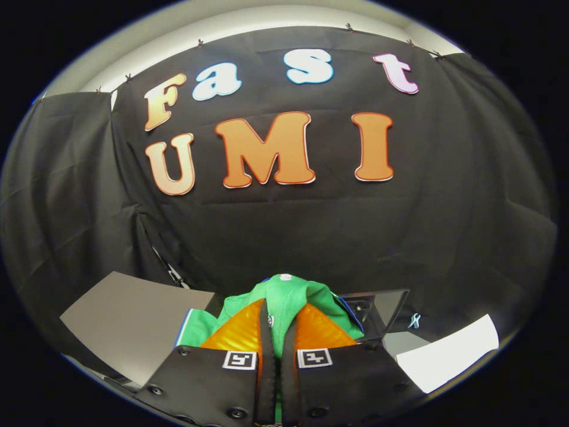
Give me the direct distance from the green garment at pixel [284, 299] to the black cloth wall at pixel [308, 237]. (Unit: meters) 0.679 meters
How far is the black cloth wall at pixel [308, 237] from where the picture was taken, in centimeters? 78.6 centimeters
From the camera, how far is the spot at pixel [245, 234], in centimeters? 83.0 centimeters
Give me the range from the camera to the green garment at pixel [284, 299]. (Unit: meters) 0.116 meters
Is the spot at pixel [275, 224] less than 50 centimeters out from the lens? no
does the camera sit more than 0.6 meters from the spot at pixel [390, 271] yes
